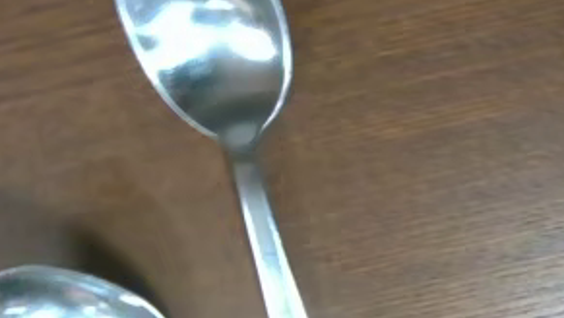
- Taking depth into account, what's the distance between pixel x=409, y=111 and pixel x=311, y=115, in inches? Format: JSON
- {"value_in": 1.1}
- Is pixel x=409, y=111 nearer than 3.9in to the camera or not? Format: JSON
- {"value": false}
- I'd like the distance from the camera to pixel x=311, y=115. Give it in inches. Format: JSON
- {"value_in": 7.4}
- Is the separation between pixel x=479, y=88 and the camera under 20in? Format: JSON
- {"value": true}
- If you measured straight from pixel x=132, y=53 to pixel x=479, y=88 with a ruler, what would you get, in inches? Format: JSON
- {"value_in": 3.9}
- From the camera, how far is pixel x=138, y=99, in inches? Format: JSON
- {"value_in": 7.6}
